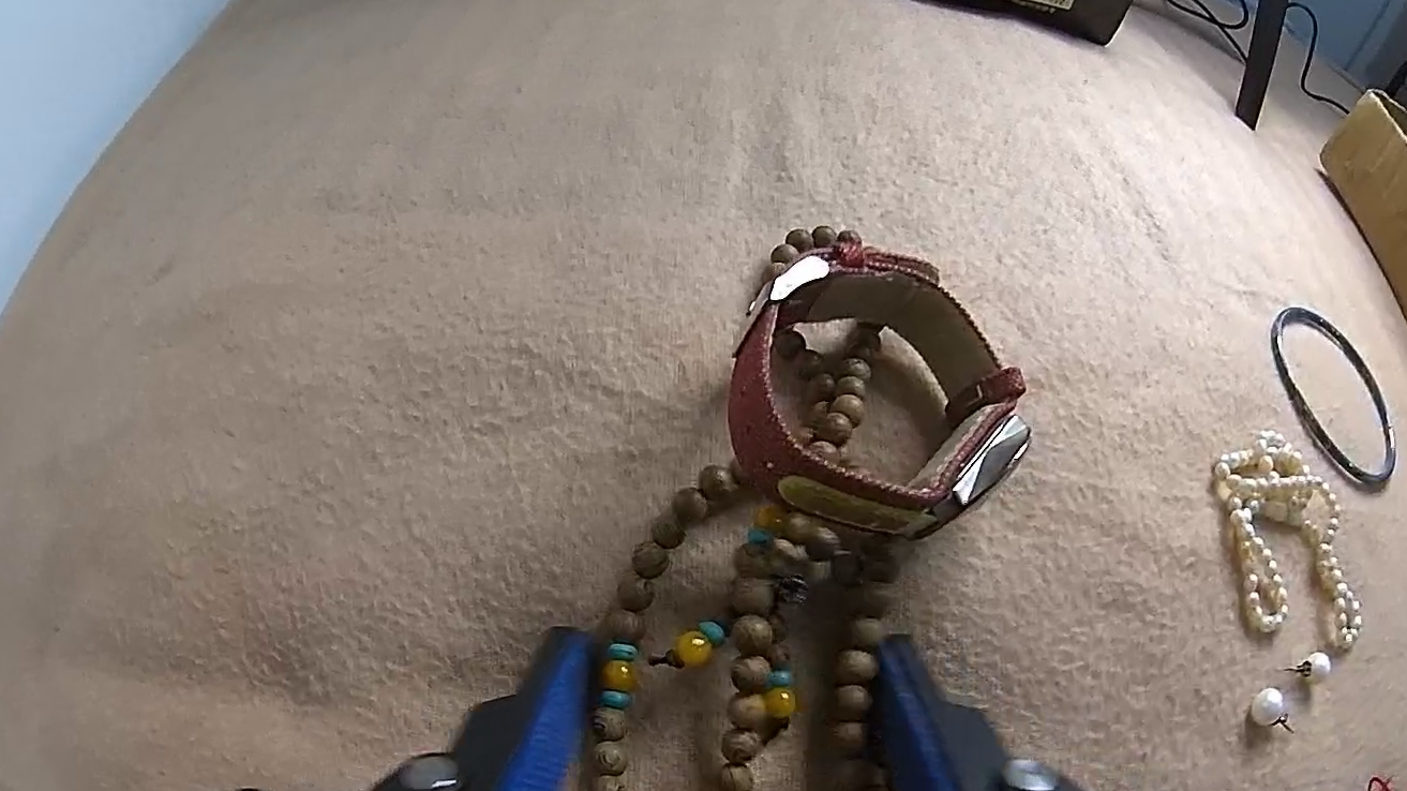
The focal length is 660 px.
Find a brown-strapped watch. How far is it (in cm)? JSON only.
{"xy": [850, 279], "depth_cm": 12.2}
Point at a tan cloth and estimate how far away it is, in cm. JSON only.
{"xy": [344, 390], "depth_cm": 13.5}
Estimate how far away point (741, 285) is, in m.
0.15
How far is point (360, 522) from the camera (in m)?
0.12
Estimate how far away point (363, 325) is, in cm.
14.2
